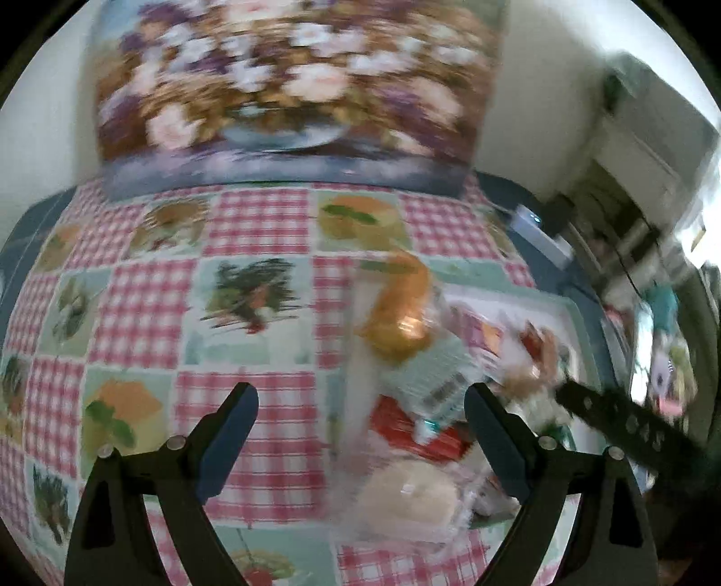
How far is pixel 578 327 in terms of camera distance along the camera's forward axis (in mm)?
272

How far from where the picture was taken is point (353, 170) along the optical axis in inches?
13.79

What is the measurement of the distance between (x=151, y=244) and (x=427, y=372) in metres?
0.329

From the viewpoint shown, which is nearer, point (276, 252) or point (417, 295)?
point (417, 295)

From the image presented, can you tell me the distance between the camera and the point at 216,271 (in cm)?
25.4

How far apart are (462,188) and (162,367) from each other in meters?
0.455

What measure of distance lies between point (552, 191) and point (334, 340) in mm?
639

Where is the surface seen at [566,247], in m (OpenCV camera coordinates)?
(0.345, -0.103, 0.357)

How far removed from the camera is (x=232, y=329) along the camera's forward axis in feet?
0.743

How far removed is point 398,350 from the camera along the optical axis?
0.202 m

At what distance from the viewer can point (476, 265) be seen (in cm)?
32.0

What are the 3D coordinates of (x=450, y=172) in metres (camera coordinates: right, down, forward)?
(0.137, -0.207, 0.365)

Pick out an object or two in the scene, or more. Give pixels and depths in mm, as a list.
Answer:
- checked tablecloth [149, 307]: 219 mm

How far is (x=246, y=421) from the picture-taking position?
0.094m

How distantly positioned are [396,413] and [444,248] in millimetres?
219

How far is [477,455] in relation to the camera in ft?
0.510

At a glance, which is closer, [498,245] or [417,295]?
[417,295]

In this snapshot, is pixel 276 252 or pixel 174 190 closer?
pixel 276 252
